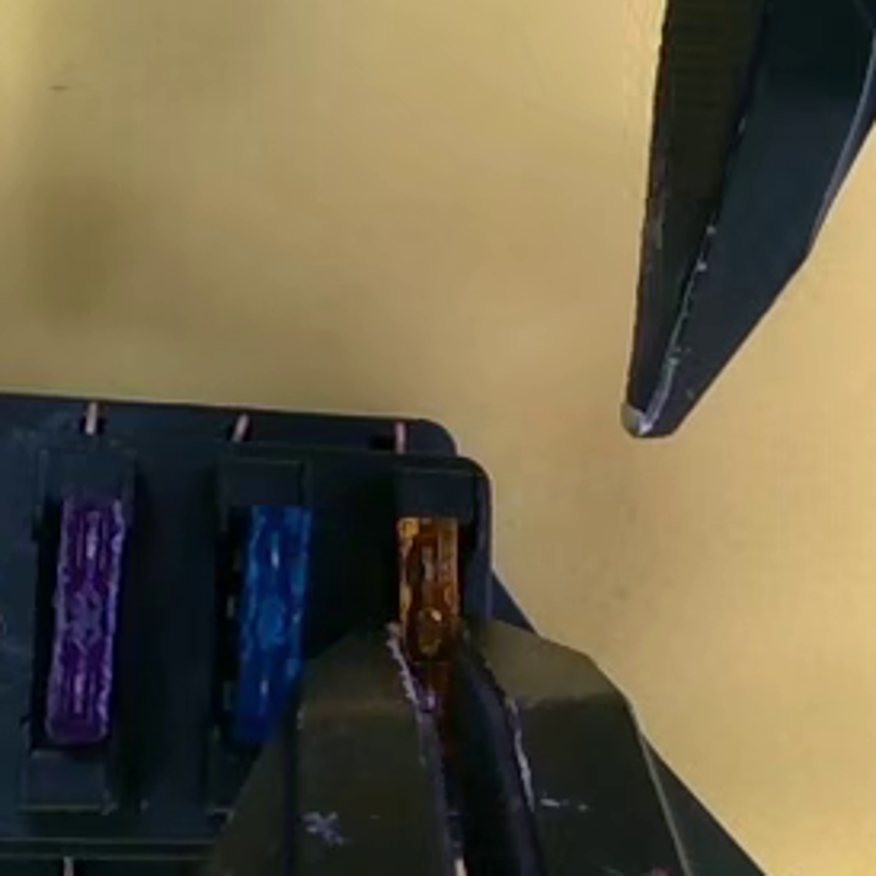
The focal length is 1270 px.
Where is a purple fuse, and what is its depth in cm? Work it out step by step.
Location: (94, 522)
Edges: (75, 747), (94, 495)
Apparent size = sqrt((94 - 75)^2 + (747 - 495)^2) = 253 px
Physical size ≈ 2.1 cm
Distance from the camera = focal length * physical size / apparent size = 1270 * 2.1 / 253 = 10.5 cm
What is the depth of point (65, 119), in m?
0.135
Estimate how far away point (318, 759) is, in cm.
7.5
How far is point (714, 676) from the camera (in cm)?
13.9
